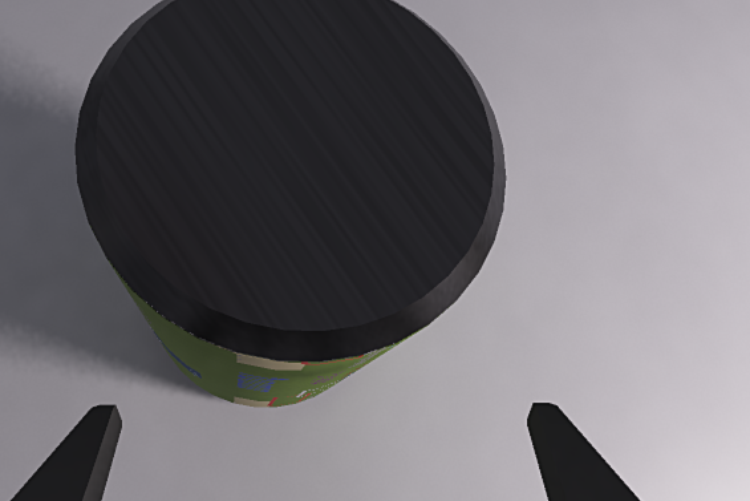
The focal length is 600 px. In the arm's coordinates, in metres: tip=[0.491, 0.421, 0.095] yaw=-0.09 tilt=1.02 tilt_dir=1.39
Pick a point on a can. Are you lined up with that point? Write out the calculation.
Can: pixel (287, 178)
Spot straight below the gripper: (279, 431)
Gap right in the image ~ -0.008 m
Gap up in the image ~ 0.035 m
Image right, in the arm's axes = (cos(yaw), sin(yaw)) = (cos(-0.09), sin(-0.09)) = (0.996, -0.090)
Image up, in the arm's axes = (-sin(yaw), cos(yaw)) = (0.090, 0.996)
Move = gap right * image right + gap up * image up = -0.008 * (0.996, -0.090) + 0.035 * (0.090, 0.996) = (-0.005, 0.036) m
Goal = tip + move = (0.491, 0.421) + (-0.005, 0.036) = (0.486, 0.457) m
Distance to move = sqrt((-0.005)**2 + 0.036**2) = 0.036 m
Lined up (within 0.02 m)? 0.036 >= 0.02, so no
